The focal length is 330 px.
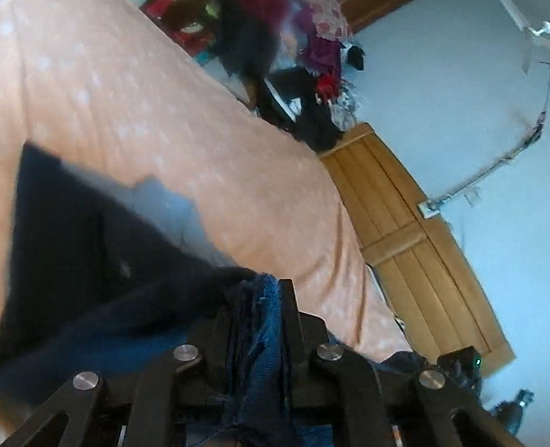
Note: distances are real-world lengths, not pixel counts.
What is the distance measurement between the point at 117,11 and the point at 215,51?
836 millimetres

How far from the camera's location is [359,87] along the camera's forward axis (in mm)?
2016

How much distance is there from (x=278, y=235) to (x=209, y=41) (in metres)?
1.261

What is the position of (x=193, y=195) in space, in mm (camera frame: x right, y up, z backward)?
(-171, 58, -677)

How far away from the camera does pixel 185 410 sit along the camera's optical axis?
0.067 meters

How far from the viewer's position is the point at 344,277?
3.694ft

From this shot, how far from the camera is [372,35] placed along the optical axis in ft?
7.029

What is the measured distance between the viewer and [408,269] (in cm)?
140.9

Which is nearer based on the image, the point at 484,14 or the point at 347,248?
the point at 347,248

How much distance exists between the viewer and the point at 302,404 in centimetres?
6.9

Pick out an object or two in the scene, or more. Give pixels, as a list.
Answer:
- ceiling fan (538, 33)

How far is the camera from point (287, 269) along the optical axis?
2.992ft

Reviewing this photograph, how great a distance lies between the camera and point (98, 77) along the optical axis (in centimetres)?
54.6

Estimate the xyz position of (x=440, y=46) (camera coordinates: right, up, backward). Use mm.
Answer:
(1140, 1170, -1793)

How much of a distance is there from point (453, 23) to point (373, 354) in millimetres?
2228

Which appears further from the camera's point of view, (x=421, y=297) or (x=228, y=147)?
(x=421, y=297)

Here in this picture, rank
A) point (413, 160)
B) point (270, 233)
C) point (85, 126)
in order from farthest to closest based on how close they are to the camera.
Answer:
point (413, 160)
point (270, 233)
point (85, 126)

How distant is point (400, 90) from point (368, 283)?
132.7 centimetres
